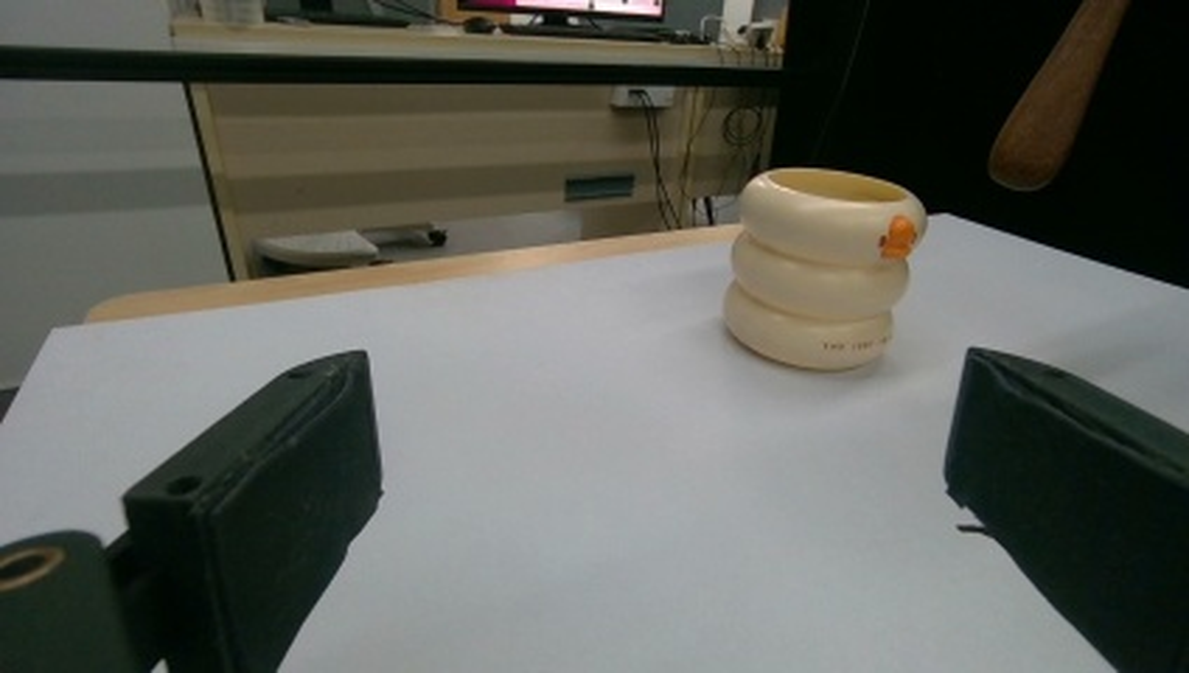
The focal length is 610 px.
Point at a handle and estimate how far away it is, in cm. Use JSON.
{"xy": [1033, 144], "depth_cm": 28.8}
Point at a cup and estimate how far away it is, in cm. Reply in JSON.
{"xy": [837, 222], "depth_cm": 31.1}
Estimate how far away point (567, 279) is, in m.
0.462
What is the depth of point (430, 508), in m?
0.240
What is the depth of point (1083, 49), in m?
0.281
